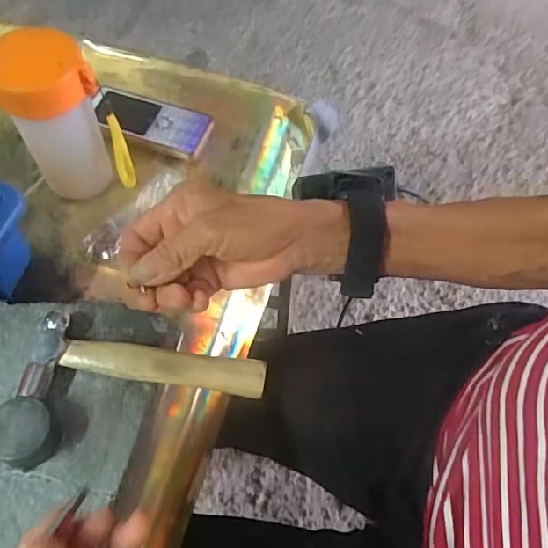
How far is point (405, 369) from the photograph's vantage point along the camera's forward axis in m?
0.426

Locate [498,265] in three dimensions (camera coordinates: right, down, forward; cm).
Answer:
(14.3, -0.5, 33.6)

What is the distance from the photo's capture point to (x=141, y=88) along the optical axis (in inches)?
22.58

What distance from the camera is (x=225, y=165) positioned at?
52.7 cm

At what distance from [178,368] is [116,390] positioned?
4.6cm

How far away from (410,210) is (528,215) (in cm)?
7.1

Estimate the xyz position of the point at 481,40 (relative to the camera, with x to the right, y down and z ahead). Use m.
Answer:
(0.592, -0.665, 1.542)

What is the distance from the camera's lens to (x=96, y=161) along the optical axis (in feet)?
1.564

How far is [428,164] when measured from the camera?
1264 mm

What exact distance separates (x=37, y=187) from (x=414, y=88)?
1.175 m

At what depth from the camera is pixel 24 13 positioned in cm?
143.0

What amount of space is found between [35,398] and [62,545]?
5.45 inches

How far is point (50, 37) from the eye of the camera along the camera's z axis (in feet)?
1.301

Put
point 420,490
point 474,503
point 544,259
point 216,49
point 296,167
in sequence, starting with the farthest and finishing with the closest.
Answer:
1. point 216,49
2. point 296,167
3. point 420,490
4. point 544,259
5. point 474,503

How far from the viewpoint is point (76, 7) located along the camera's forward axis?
145.4 centimetres

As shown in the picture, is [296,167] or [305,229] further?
[296,167]

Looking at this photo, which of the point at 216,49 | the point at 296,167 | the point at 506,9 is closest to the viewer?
the point at 296,167

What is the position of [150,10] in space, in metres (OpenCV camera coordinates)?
(-0.345, -0.737, 1.517)

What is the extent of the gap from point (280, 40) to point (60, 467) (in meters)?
1.399

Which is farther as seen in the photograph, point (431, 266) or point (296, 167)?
point (296, 167)

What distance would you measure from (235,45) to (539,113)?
32.42 inches

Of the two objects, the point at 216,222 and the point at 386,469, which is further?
the point at 386,469

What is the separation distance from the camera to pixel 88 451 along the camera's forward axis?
0.318m
